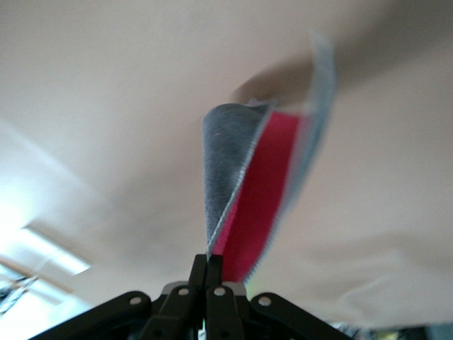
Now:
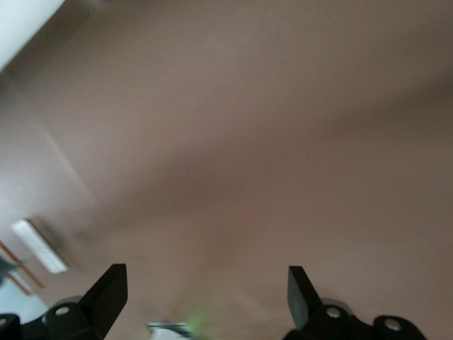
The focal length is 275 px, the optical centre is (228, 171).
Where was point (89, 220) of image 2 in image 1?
[95, 214]
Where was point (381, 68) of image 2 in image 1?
out of view
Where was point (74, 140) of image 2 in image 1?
[40, 120]
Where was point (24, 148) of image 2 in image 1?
out of view
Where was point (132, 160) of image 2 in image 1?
[122, 128]
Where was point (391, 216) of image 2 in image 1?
out of view
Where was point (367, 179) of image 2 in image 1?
out of view
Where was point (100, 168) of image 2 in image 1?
[85, 149]
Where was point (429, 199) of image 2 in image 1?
out of view
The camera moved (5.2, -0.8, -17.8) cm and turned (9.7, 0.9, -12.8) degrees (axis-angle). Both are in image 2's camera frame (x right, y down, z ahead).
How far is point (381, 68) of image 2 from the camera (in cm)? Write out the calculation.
In image 1: out of view, so can't triangulate
Depth by eye ≈ 41.5 cm
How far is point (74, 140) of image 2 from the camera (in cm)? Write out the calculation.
In image 1: (40, 120)
Lens distortion: small
Without the rotation = (40, 120) rotated by (-9.7, -0.9, 12.8) degrees = (50, 127)
Parallax in x = 50 - 74 = -24 px
Pixels from centre = 50 - 228 = -178 px
Depth = (focal length · move right - pixels from centre · move ahead) / parallax = (275 · 5.2 - (-178) · (-17.8)) / (-24) = (1430 - 3168.4) / (-24) = -1738.4 / (-24) = 72.4 cm
